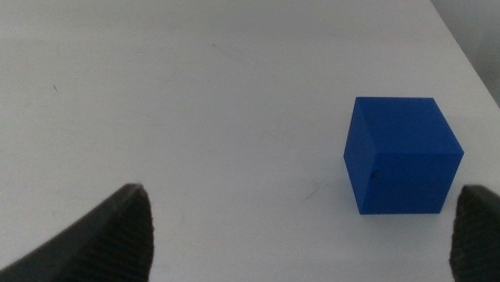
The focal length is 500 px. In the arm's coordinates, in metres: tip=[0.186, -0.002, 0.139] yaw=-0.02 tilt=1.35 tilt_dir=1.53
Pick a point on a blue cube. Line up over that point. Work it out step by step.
Blue cube: pixel (402, 156)
Where the gripper would land: below the image
Offset right in the image ≈ 0.069 m
Offset up in the image ≈ 0.125 m
Image right, in the arm's axes = (cos(yaw), sin(yaw)) = (cos(-0.02), sin(-0.02)) = (1.000, -0.020)
Image up, in the arm's axes = (-sin(yaw), cos(yaw)) = (0.020, 1.000)
Move = offset right * image right + offset up * image up = 0.069 * (1.000, -0.020) + 0.125 * (0.020, 1.000) = (0.072, 0.124) m
Target = tip + move = (0.186, -0.002) + (0.072, 0.124) = (0.258, 0.122) m
Length of the move = sqrt(0.072^2 + 0.124^2) = 0.143 m
Lined up before moving (within 0.02 m)? 0.143 >= 0.02, so no
